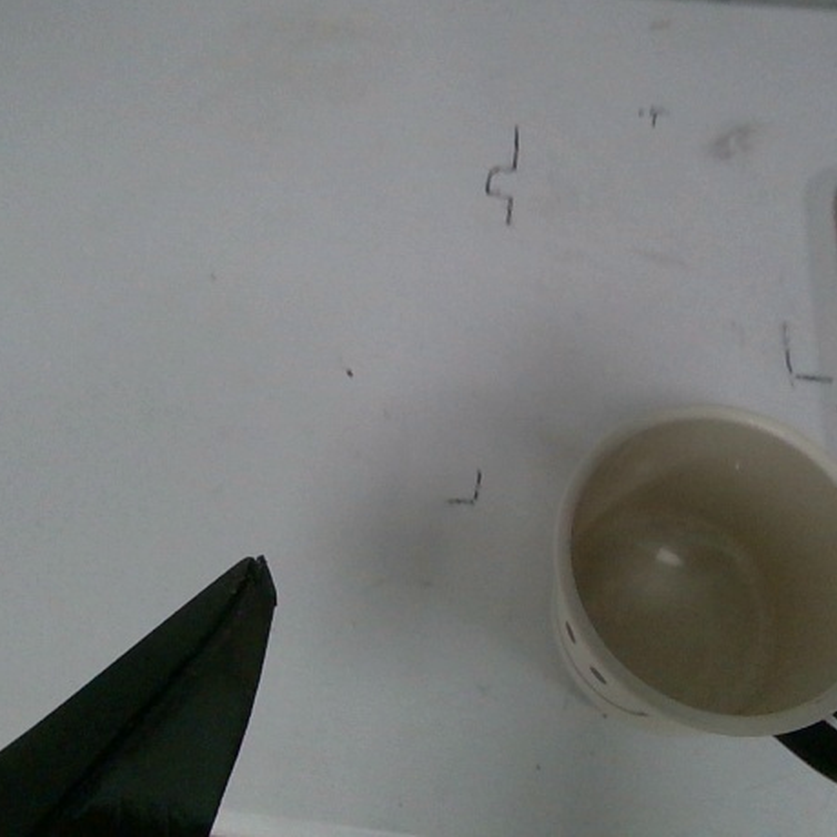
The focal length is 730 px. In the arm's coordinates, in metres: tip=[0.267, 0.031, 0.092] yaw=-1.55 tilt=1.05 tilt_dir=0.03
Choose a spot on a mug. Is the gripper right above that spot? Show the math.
Mug: at (719, 546)
Going straight down, the gripper lands at: (507, 724)
Gap right in the picture ≈ 0.081 m
Gap up in the picture ≈ 0.063 m
Picture right, in the arm's axes = (cos(yaw), sin(yaw)) = (cos(-1.55), sin(-1.55)) = (0.021, -1.000)
Picture up, in the arm's axes = (-sin(yaw), cos(yaw)) = (1.000, 0.021)
Move = gap right × picture right + gap up × picture up = 0.081 × (0.021, -1.000) + 0.063 × (1.000, 0.021) = (0.065, -0.080) m
New position = tip + move = (0.267, 0.031) + (0.065, -0.080) = (0.332, -0.049) m
Distance to move = √(0.065² + (-0.080)²) = 0.103 m
Lined up (within 0.02 m)? 0.103 ≥ 0.02, so no
